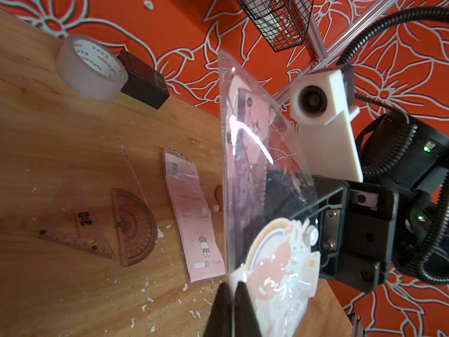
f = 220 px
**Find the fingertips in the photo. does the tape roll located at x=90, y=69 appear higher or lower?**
higher

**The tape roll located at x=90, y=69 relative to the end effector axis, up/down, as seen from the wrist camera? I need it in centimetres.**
6 cm up

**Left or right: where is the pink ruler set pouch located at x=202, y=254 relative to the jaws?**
left

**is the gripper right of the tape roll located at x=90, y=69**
yes

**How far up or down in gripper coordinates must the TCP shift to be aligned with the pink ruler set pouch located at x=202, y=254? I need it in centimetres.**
18 cm down

